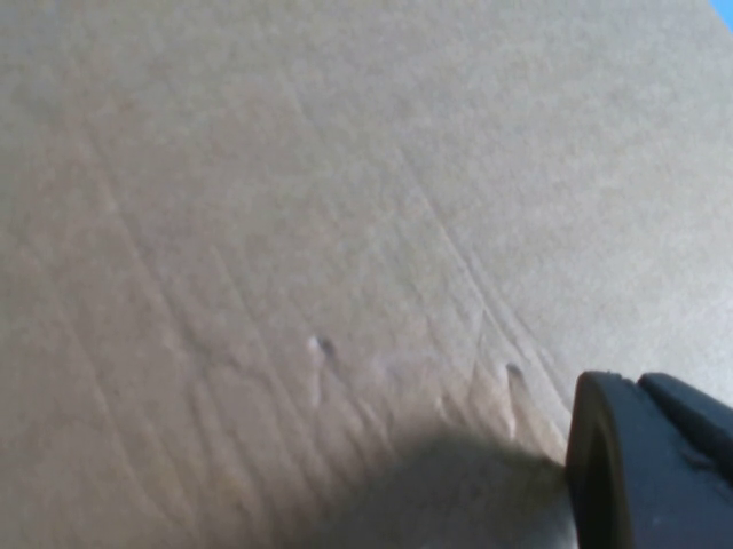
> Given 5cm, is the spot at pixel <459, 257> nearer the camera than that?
no
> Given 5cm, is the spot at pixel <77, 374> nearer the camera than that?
no
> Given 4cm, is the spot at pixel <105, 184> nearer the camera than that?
no
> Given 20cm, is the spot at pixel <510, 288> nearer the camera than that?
yes
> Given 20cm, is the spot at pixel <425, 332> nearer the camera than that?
yes
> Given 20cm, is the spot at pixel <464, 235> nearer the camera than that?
yes
